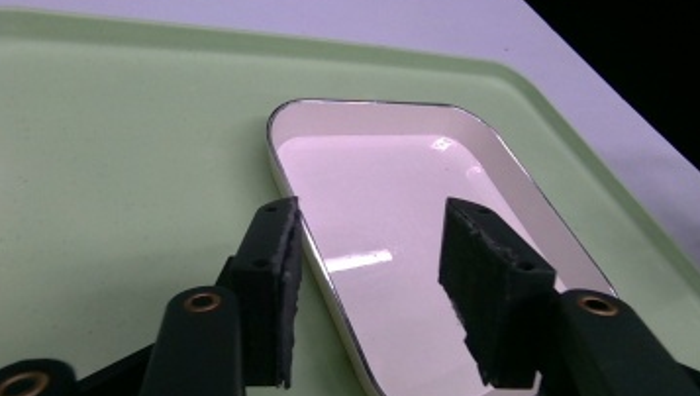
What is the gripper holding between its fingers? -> Nothing, it's empty
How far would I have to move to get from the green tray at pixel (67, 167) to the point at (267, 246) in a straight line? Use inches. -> 4.4 inches
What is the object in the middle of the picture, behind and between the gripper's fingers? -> It is a shallow white tray with a thin dark rim.
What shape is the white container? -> Rectangular with rounded corners
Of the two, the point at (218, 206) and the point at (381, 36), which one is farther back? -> the point at (381, 36)
